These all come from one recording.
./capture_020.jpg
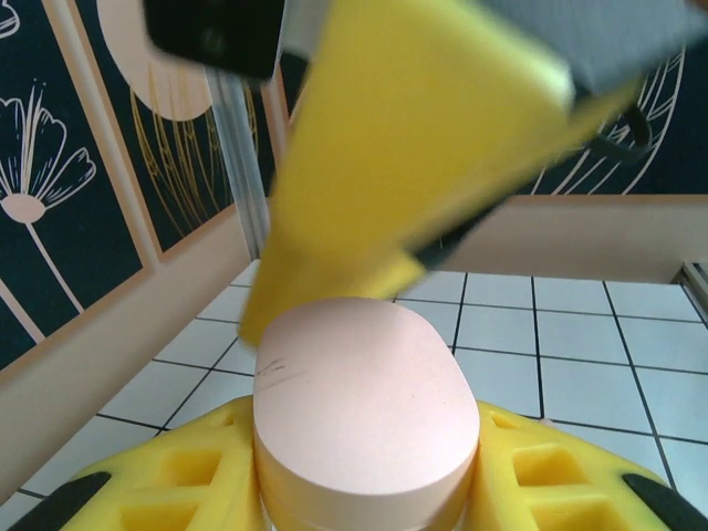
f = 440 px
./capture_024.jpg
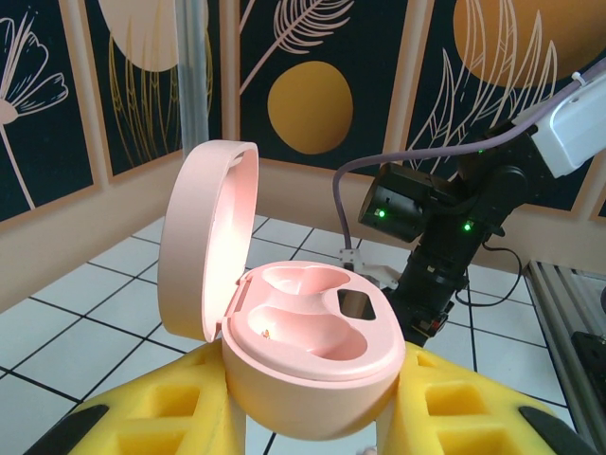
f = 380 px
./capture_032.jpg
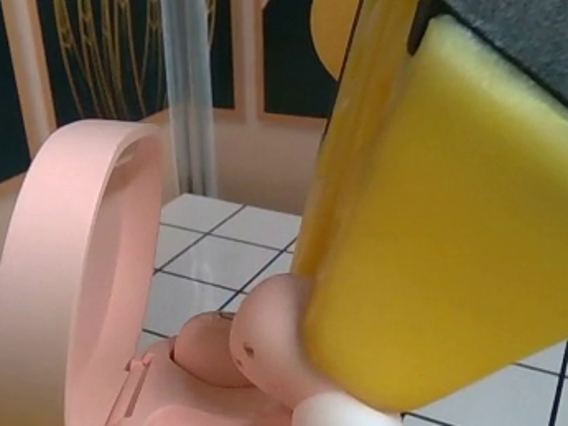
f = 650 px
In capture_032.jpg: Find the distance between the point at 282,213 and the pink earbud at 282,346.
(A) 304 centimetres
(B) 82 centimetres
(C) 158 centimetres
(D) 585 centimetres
(B) 82 centimetres
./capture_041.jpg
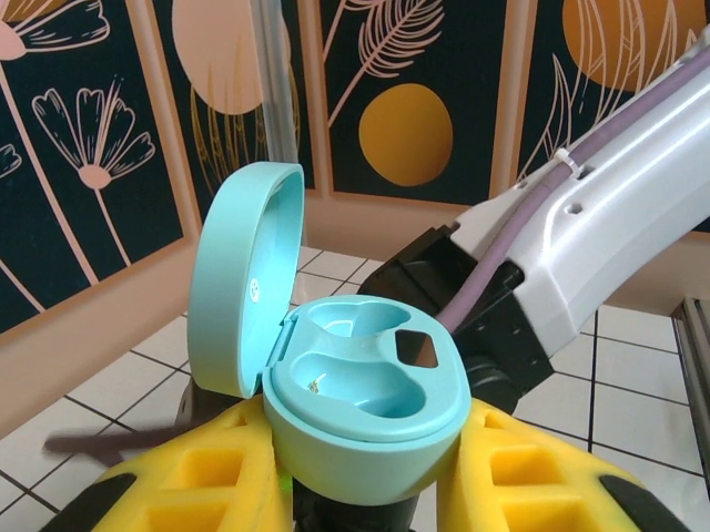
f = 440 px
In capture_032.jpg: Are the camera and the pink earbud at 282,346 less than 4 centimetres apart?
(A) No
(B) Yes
(A) No
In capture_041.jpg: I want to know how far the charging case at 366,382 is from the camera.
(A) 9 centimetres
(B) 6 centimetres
(A) 9 centimetres
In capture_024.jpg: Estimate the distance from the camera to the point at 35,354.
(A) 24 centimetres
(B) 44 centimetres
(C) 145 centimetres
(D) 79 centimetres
(B) 44 centimetres
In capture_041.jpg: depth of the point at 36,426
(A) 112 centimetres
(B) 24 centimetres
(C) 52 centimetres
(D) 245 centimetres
(C) 52 centimetres
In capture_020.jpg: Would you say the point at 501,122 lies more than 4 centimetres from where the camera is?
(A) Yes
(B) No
(A) Yes
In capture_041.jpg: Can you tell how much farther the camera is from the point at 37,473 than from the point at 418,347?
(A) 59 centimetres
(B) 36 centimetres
(B) 36 centimetres
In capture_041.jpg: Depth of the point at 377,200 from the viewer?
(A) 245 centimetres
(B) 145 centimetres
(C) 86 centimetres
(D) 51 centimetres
(C) 86 centimetres
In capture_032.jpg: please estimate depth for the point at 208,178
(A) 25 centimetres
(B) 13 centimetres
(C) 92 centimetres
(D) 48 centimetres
(C) 92 centimetres
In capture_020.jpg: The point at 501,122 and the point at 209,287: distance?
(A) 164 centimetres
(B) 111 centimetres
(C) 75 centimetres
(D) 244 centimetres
(C) 75 centimetres
